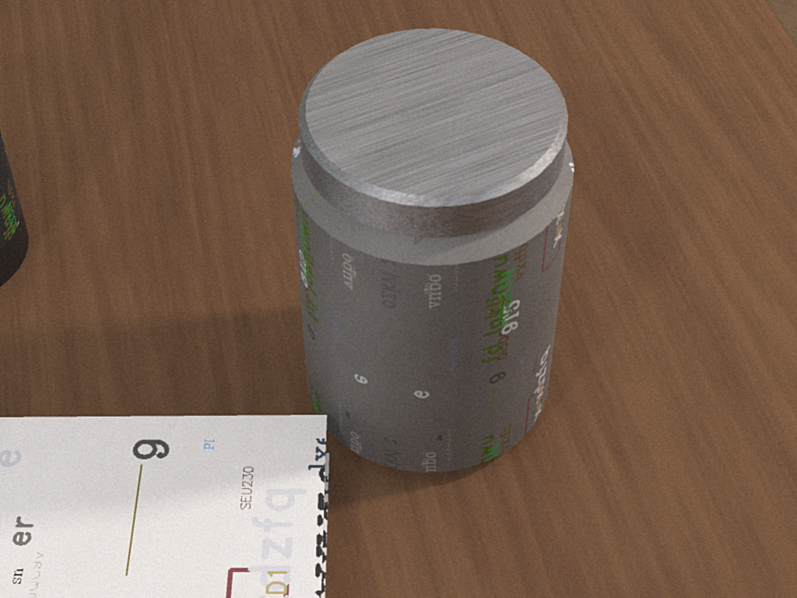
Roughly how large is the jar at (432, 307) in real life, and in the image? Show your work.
True size ≈ 13.3 cm
Edge pixels: (432, 29), (432, 472)
Apparent size = 472 - 29 = 443 px
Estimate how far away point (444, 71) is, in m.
0.393
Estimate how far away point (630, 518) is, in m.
0.435
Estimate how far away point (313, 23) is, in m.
0.600
